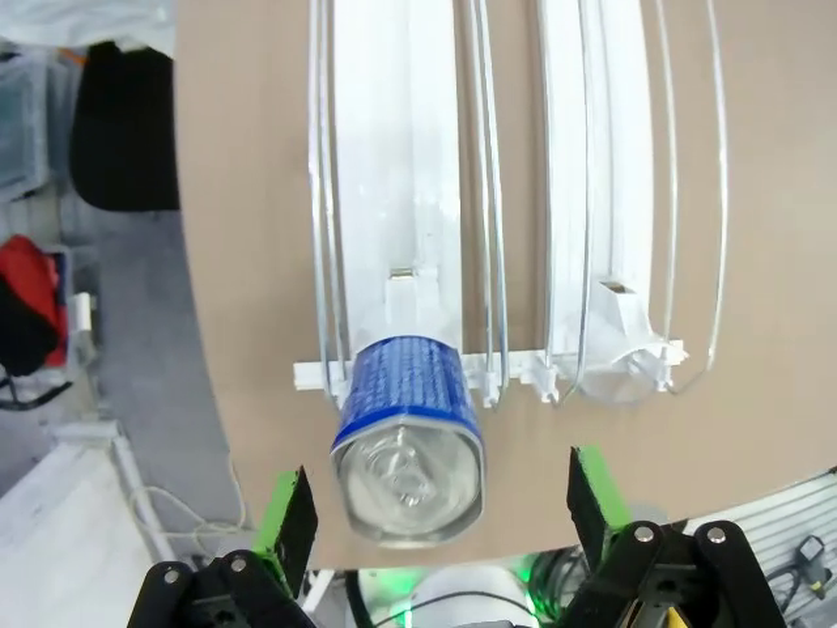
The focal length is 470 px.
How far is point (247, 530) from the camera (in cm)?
138.2
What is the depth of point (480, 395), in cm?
29.2
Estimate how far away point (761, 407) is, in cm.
30.9
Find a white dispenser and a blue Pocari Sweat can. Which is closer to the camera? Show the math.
White dispenser: pixel (392, 198), depth ≈ 24.7 cm
Blue Pocari Sweat can: pixel (407, 438), depth ≈ 13.9 cm
Comparison: 13.9 < 24.7
Closer to the camera: blue Pocari Sweat can
